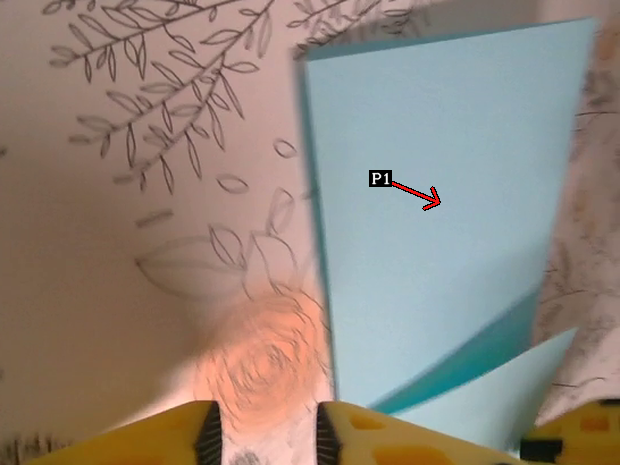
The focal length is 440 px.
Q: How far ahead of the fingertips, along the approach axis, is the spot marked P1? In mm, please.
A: 62
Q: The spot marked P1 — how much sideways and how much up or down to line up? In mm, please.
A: right: 53, up: 28
